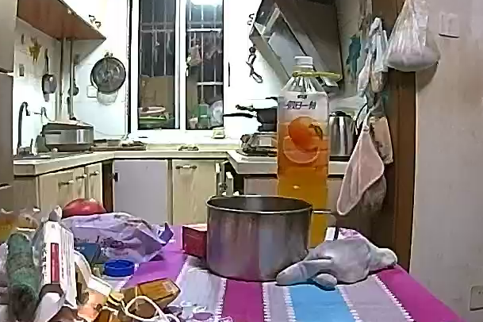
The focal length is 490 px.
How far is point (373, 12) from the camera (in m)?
1.782
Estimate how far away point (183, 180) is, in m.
3.306
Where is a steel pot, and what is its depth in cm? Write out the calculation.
Position in the image: (258, 235)
Edge pixels: (207, 237), (308, 239)
Span in pixels = √((308 − 207)² + (239 − 237)²) = 101 px
Actual span ≈ 12.9 cm
Depth = focal length × actual span / span in pixels = 490 × 12.9 / 101 = 62.6 cm
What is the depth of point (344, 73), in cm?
240.5
